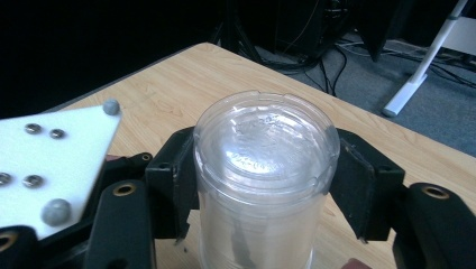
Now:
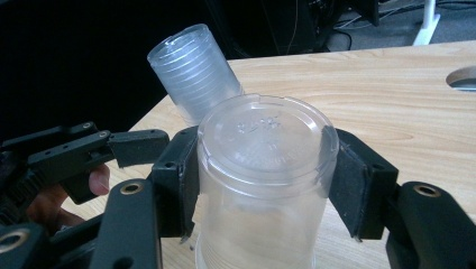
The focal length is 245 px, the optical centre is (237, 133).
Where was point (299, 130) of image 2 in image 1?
moved
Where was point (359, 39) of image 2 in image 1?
[353, 66]
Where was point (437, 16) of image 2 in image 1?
[425, 75]
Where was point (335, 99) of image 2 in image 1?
hidden
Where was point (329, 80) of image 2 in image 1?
hidden
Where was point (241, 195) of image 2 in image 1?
moved
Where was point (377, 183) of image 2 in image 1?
on the gripper
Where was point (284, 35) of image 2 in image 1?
[289, 31]
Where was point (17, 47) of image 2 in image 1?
out of view
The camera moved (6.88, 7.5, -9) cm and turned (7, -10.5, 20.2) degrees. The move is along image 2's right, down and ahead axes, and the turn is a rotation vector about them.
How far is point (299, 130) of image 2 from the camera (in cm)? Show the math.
Same point in image 1: it moved, so can't triangulate
Estimated depth ≈ 8.9 cm
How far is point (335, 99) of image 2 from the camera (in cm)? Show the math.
Same point in image 1: hidden, so can't triangulate
Estimated depth ≈ 34.4 cm
